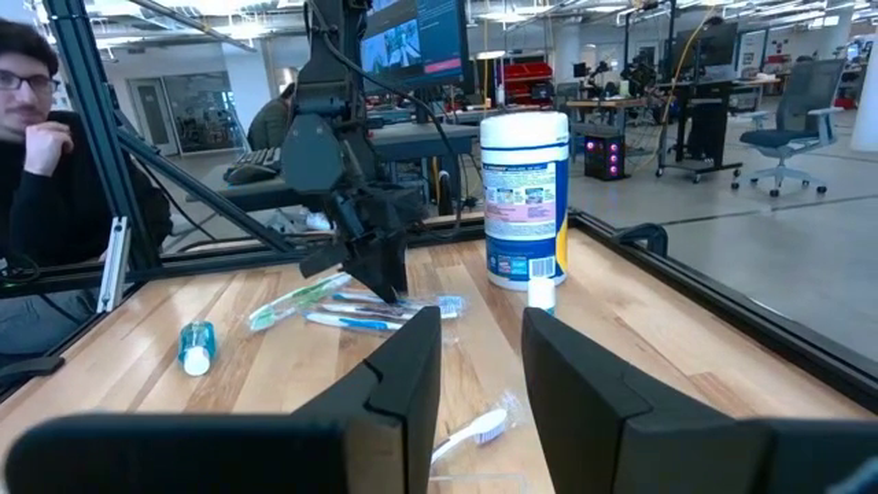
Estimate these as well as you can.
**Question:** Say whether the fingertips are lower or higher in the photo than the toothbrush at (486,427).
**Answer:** In the photo, the fingertips appear higher than the toothbrush at (486,427).

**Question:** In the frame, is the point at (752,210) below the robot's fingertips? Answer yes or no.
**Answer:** No.

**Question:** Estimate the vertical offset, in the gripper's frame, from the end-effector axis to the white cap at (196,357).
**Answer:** It's 20.6 centimeters down in the gripper's frame.

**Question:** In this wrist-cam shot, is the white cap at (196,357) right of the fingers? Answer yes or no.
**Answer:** no

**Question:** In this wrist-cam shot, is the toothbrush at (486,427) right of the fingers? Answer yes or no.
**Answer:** yes

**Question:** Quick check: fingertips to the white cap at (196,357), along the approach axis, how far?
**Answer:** I'd say 28.6 centimeters.

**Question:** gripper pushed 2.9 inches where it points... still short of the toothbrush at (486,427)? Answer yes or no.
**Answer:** yes

